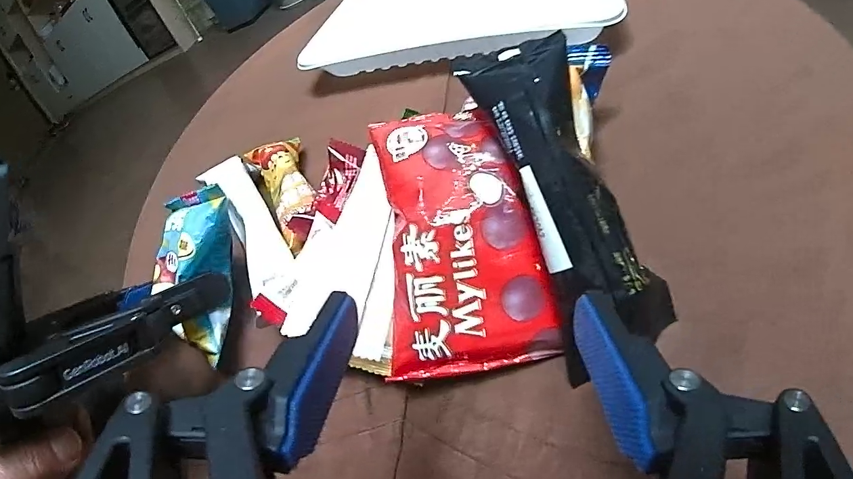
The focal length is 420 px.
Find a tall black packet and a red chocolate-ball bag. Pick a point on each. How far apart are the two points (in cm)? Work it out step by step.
Tall black packet: at (520, 86), depth ≈ 16.4 cm
Red chocolate-ball bag: at (475, 303), depth ≈ 15.6 cm
Offset across the image ≈ 8.8 cm
Depth offset = 16.4 - 15.6 = 0.8 cm
Straight-line distance = sqrt(offset across the image^2 + depth offset^2) = sqrt(8.8^2 + 0.8^2) = 8.8 cm
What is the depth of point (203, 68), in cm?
197.0
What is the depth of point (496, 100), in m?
0.165
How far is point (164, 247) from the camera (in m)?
0.184
